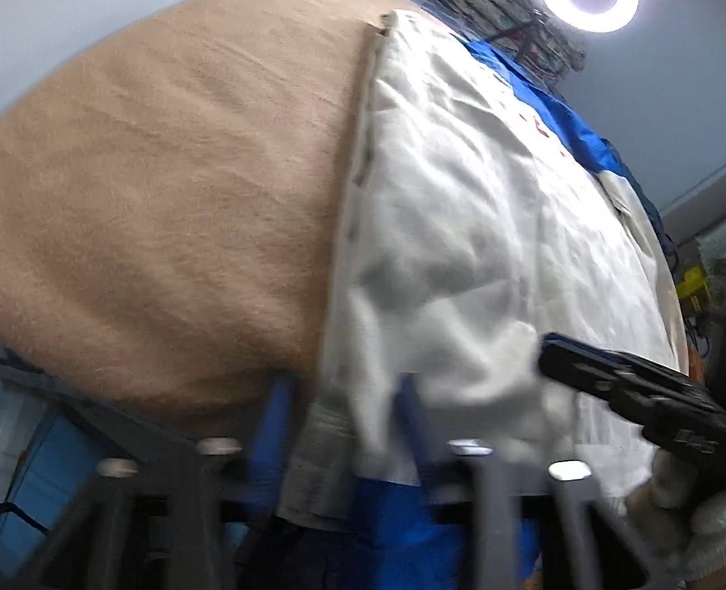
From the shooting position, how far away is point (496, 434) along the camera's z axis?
5.31 inches

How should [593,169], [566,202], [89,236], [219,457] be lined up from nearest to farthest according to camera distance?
[219,457]
[89,236]
[566,202]
[593,169]

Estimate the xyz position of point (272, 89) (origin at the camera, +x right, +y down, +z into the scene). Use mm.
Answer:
(-49, -116, 167)

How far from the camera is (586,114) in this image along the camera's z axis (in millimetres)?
1307

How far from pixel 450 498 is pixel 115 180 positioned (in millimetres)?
150

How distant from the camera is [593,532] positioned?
0.051 m

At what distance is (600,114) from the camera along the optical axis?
127.8cm

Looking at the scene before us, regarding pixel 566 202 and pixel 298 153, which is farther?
pixel 566 202

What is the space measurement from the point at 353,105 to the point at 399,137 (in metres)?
0.059

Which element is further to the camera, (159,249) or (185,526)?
(159,249)

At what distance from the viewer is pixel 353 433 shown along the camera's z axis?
0.105 meters

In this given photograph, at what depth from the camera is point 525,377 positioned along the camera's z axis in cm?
14.4

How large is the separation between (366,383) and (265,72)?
180 mm

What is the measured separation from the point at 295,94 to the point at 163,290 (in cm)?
13.7

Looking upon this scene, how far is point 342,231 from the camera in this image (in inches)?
5.46

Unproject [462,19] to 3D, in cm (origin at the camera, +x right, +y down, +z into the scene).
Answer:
(31.8, -82.9, 77.9)

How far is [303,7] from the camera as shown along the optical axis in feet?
0.767

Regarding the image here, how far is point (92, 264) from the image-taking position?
9.4 centimetres

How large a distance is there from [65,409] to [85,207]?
0.319 meters

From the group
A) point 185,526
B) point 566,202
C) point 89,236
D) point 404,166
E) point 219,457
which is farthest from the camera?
point 566,202

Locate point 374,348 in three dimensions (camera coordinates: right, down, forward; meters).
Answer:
(0.004, 0.018, 0.118)

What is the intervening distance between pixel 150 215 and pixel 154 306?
0.035 metres

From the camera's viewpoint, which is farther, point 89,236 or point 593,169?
point 593,169
